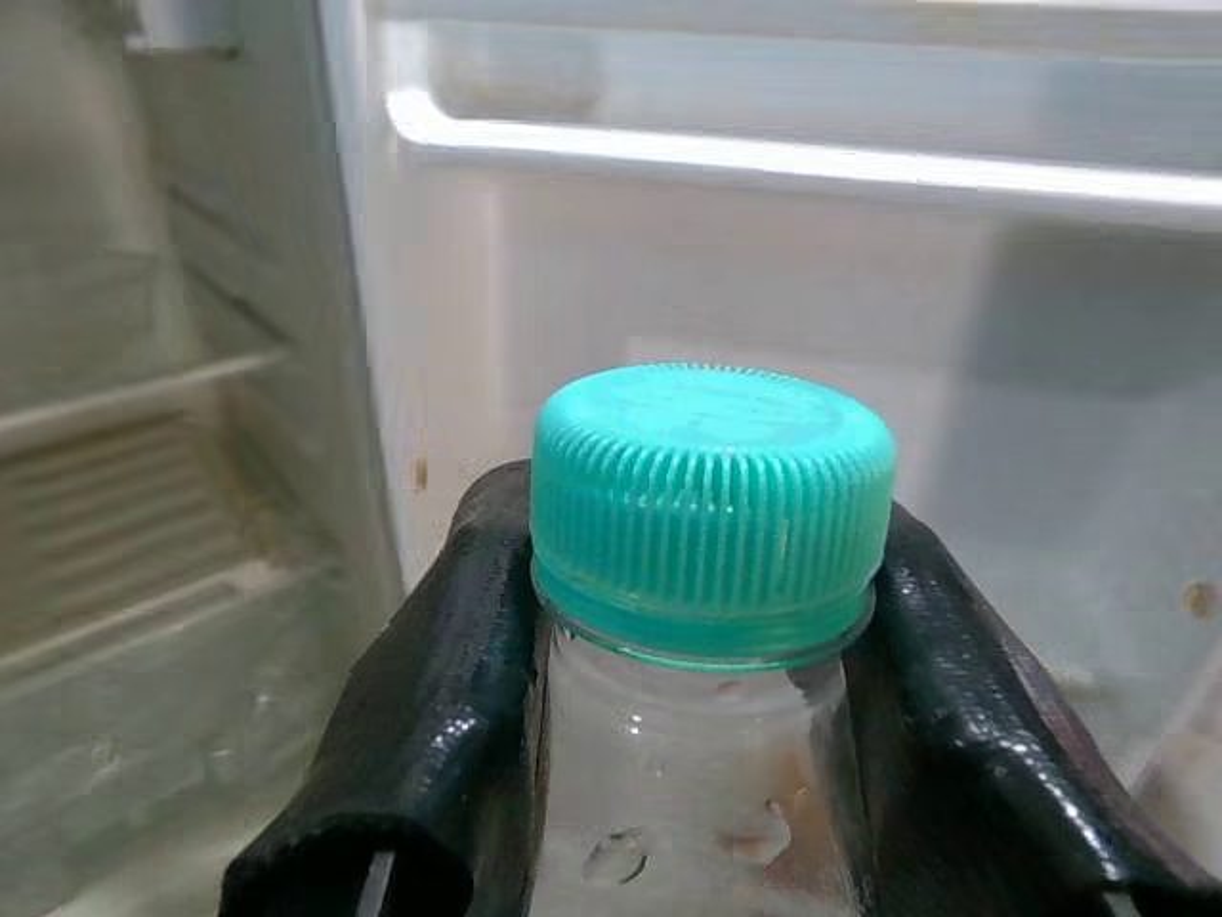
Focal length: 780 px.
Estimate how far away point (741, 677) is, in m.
0.065
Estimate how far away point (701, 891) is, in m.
0.081
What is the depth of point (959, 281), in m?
0.302
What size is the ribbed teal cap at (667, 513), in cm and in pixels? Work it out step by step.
Actual size ≈ 3.1 cm
Edges: (531, 501), (884, 533)
Size in pixels = √((884 − 531)² + (533 − 501)²) = 354 px
